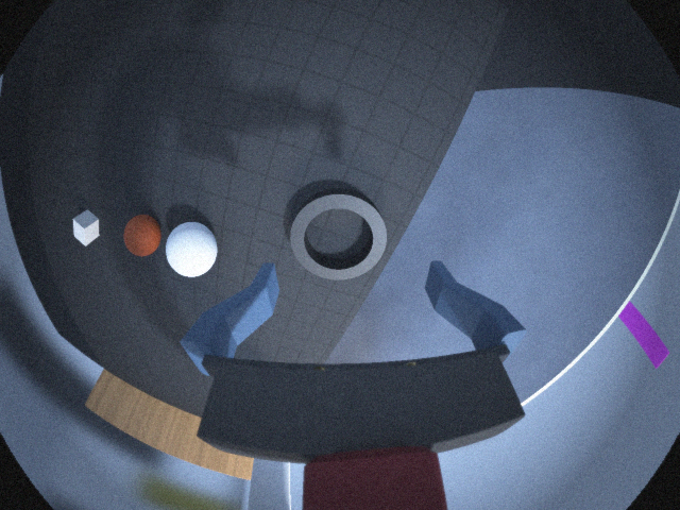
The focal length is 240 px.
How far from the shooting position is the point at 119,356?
19.48 inches

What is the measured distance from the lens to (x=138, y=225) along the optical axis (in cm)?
22.2

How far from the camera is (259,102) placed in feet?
0.657

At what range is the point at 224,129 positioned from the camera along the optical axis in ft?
0.696

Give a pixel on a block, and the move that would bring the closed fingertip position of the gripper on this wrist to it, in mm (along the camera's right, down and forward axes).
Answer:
[86,227], offset (-420, -58, 84)

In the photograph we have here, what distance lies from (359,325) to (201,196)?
2.259 feet

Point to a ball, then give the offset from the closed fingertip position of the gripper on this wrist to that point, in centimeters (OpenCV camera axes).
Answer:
(191, 249), offset (-16.9, -2.0, 8.1)

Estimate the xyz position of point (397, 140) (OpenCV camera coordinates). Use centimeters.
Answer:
(6.0, -11.9, 22.5)

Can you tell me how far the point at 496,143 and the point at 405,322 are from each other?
17.74 inches

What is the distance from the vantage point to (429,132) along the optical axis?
21.8 cm

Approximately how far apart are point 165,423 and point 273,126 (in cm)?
109.1

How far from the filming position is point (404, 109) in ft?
0.678

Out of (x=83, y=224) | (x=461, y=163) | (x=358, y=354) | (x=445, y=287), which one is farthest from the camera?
(x=358, y=354)

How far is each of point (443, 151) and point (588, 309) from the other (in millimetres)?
246

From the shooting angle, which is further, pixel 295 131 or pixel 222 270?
pixel 222 270

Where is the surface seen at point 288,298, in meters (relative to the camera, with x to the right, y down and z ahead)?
(-0.074, 0.062, 0.334)

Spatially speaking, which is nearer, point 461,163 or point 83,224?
point 83,224

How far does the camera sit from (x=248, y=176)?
0.796 ft

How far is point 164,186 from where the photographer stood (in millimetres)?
240
